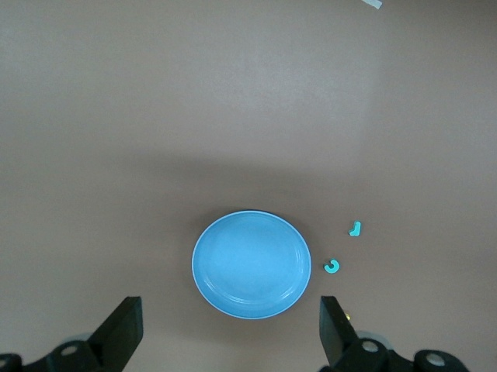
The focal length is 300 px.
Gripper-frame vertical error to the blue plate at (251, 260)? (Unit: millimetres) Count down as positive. 90
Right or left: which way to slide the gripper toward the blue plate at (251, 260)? right
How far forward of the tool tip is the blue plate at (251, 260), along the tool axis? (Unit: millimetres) 346
